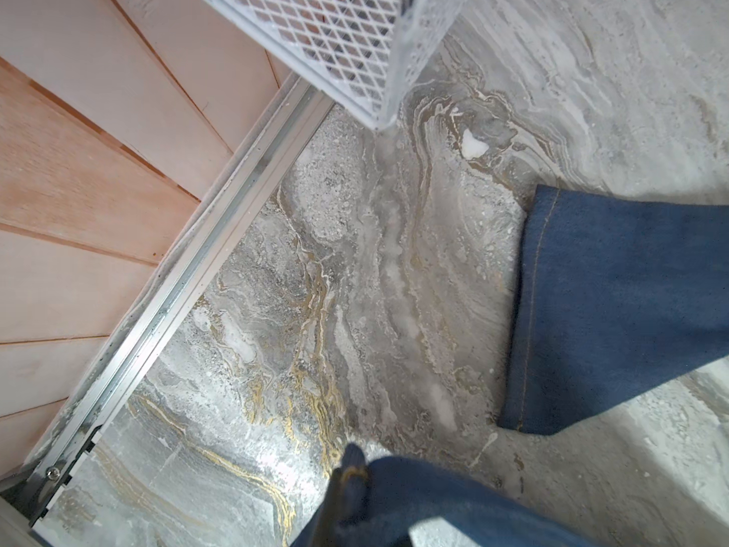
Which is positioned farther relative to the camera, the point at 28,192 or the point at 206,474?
the point at 206,474

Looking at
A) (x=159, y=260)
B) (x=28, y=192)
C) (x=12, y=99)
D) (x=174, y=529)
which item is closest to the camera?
(x=12, y=99)

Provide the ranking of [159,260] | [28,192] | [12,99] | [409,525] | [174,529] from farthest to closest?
[159,260], [174,529], [28,192], [12,99], [409,525]

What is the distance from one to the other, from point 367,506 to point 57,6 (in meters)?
0.21

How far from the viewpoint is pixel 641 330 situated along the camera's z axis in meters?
0.24

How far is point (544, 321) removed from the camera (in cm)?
24.3

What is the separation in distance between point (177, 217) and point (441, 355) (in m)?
0.24

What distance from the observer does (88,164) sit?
0.19 metres

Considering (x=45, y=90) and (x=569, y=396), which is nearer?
(x=45, y=90)

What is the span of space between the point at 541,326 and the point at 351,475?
0.20 meters

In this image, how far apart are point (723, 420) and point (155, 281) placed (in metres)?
0.45

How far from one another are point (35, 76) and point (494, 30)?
0.28 m

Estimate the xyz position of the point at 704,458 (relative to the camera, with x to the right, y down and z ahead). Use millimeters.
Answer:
(237, 121, 233)

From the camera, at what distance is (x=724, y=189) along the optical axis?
25.2 cm

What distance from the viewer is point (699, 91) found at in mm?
260

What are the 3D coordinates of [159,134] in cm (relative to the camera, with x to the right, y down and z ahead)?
(-13.6, -8.5, 22.5)

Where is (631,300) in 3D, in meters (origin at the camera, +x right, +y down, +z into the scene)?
(0.190, 0.019, 0.244)

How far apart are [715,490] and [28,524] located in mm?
515

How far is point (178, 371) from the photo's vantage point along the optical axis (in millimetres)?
242

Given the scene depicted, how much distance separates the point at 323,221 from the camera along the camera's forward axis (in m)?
0.25

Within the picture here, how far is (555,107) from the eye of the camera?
260 millimetres

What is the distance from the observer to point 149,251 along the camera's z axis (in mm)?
278

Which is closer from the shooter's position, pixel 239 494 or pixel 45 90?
pixel 45 90
